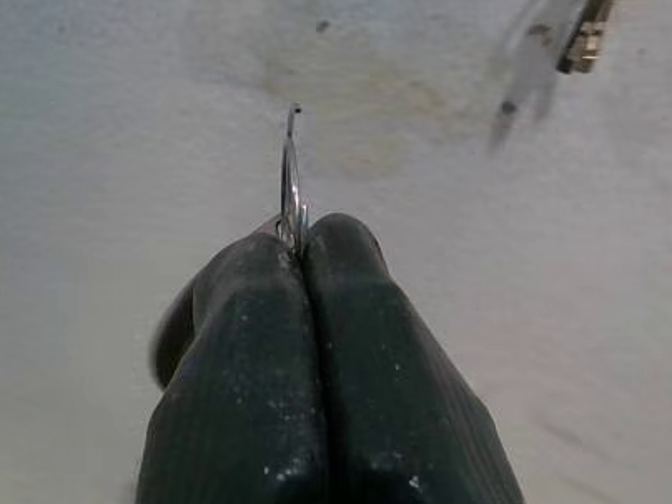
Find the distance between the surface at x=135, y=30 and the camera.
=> about 0.229 m
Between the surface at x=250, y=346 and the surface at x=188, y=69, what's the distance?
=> about 0.190 m
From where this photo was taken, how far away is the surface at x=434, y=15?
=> about 0.214 m
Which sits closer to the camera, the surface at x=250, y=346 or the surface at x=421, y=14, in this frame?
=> the surface at x=250, y=346
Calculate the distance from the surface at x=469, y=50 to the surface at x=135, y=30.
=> about 0.114 m
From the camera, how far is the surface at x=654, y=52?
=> about 0.209 m
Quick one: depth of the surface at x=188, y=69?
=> about 0.234 m
